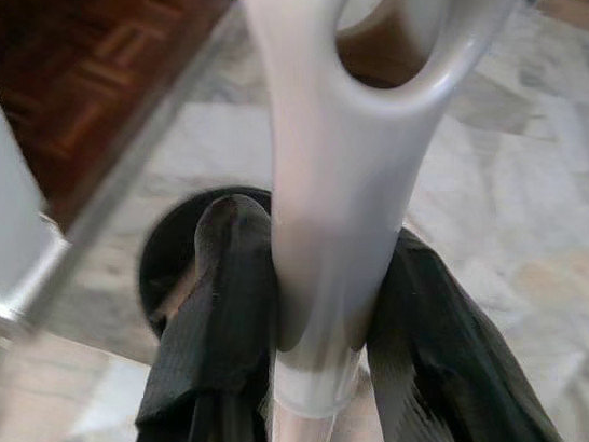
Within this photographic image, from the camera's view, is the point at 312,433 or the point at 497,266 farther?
the point at 497,266

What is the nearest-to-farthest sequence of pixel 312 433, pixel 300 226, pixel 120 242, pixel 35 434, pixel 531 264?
pixel 300 226 → pixel 312 433 → pixel 35 434 → pixel 120 242 → pixel 531 264

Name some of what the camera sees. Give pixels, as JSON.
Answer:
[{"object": "broom handle", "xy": [346, 165]}]

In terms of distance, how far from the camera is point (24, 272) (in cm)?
71.8

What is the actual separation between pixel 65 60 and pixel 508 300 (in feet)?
3.561

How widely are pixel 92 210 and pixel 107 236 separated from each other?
77 mm

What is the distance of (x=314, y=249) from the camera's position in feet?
0.222

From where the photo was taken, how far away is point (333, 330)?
83mm

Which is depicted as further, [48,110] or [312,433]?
[48,110]

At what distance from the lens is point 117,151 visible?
844mm

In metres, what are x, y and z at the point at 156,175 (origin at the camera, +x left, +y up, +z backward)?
(0.311, 0.103, -0.977)

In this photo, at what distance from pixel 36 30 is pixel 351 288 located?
1.035 metres

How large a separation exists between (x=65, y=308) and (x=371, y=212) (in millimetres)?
876

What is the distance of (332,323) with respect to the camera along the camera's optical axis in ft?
0.265

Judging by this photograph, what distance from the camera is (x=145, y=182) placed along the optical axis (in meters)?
0.961

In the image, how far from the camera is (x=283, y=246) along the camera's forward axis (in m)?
0.071

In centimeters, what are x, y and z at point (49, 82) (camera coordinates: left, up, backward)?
(47.6, 26.9, -82.6)

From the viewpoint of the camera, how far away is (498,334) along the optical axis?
71mm
